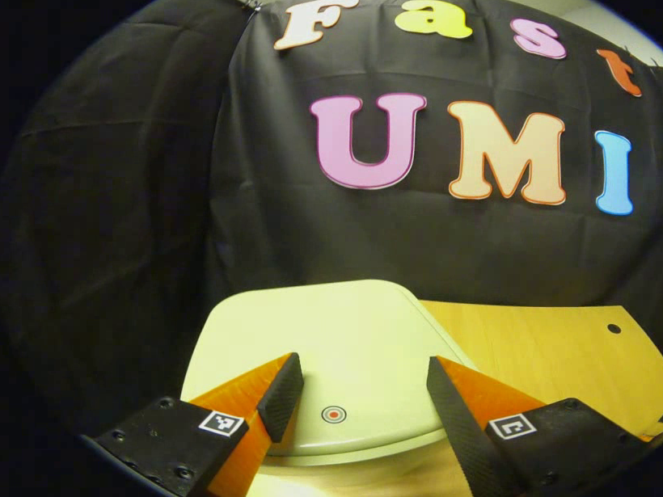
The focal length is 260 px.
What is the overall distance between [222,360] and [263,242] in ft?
2.395

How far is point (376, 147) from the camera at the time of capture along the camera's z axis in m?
0.621

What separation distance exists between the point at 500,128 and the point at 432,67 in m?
0.269

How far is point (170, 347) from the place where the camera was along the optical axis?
1.918 ft

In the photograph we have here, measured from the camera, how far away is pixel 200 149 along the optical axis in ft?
2.155

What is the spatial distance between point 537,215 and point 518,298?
1.060 ft

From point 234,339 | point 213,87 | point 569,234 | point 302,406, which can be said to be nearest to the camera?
point 302,406

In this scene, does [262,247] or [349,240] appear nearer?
[349,240]

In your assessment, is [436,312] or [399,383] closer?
[399,383]

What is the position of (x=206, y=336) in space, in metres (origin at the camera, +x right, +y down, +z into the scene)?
(-0.114, 0.086, 0.196)

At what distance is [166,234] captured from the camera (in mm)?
593

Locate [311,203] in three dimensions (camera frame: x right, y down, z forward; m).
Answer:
(-0.061, -0.152, 0.747)

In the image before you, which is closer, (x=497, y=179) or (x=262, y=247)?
(x=497, y=179)

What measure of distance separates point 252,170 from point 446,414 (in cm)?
84.2

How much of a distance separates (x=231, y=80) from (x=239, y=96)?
0.298 feet

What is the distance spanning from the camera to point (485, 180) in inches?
21.87

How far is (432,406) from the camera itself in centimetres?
11.5

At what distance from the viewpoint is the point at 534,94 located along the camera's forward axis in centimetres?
40.6

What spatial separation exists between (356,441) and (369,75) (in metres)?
0.799

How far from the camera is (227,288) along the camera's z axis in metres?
0.931

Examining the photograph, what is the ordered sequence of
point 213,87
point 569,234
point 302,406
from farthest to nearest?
point 213,87, point 569,234, point 302,406

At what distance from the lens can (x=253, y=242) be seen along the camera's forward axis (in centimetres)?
87.8

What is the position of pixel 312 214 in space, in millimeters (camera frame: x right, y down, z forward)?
(-59, -115, 763)
